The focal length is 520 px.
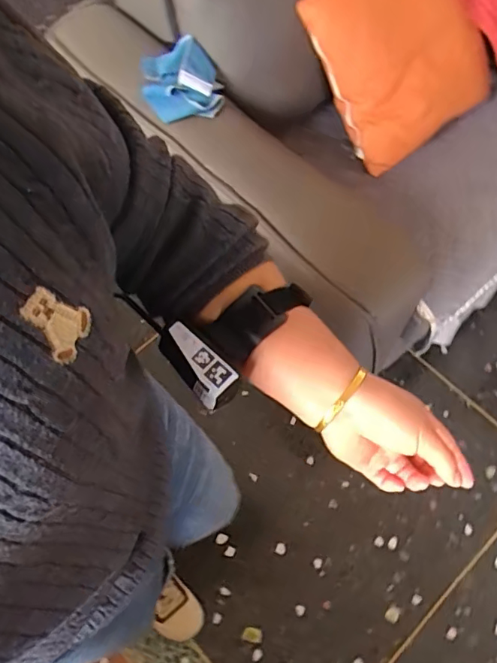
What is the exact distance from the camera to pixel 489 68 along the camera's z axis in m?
1.07

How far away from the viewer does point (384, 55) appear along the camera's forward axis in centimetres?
98.8

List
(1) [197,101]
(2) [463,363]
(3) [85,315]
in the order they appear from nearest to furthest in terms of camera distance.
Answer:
(3) [85,315], (1) [197,101], (2) [463,363]

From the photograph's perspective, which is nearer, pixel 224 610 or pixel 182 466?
pixel 182 466

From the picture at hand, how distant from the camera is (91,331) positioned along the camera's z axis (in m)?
0.23

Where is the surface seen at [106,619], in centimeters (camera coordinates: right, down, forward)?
(-11.4, 23.2, 41.4)

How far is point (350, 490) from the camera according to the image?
1.21m

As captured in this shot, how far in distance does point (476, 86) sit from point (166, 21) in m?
0.65

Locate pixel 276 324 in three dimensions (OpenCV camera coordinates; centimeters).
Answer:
(2.1, -0.5, 37.7)

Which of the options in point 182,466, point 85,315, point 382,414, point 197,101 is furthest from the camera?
point 197,101

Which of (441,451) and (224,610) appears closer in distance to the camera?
(441,451)

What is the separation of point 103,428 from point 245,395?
108.0 centimetres

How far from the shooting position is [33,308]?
20.4 cm

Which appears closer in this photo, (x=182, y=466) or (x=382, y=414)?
(x=382, y=414)

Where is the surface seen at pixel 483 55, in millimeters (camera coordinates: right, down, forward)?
(482, -566, 1057)

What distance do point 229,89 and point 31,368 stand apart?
92.7 cm

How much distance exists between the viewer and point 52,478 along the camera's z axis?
0.21 meters

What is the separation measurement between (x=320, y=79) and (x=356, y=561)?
1.05m

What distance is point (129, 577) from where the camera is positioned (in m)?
0.42

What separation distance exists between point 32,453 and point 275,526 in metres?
1.09

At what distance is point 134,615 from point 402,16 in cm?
107.3

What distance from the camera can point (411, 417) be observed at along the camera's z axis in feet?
1.25

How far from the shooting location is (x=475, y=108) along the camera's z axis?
1.12 m
